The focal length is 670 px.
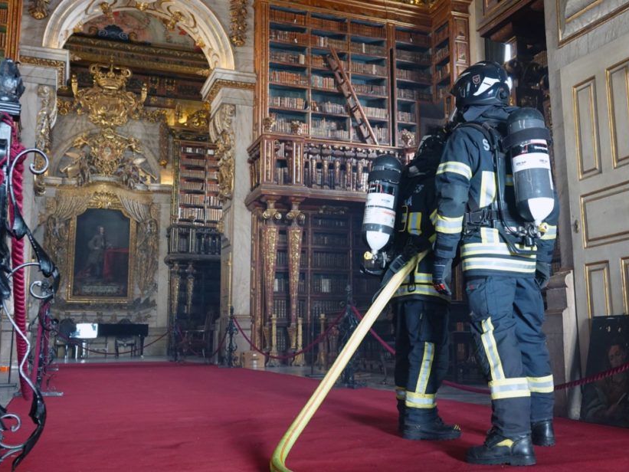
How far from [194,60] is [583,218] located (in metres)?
14.4

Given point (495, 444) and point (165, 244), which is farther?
point (165, 244)

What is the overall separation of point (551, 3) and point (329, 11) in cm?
775

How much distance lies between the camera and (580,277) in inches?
185

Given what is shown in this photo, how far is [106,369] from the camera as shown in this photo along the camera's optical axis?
10.8m

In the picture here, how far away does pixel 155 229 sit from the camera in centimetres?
1747

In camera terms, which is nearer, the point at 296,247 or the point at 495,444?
the point at 495,444

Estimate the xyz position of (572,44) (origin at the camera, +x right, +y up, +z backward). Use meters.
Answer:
(1.96, 1.45, -4.97)

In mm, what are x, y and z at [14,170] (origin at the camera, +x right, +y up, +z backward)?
(-1050, 230, -2423)

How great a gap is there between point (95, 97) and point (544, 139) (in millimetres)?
15810

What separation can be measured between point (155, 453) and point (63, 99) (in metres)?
15.4

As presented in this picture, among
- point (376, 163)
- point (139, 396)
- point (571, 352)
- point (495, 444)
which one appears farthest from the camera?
point (139, 396)

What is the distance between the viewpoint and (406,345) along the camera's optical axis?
369 cm

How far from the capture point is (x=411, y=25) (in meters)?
12.7

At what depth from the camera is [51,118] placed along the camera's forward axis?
11313 mm

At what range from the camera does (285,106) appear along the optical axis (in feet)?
40.0

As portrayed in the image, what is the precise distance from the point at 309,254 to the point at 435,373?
8671 millimetres

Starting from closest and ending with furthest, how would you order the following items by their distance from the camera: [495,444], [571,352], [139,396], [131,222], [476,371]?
[495,444] → [571,352] → [139,396] → [476,371] → [131,222]

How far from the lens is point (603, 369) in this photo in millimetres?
4274

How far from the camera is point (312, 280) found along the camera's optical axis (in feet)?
40.1

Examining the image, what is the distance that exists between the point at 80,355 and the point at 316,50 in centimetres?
902

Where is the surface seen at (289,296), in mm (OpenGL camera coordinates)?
(-421, -1058, -11681)
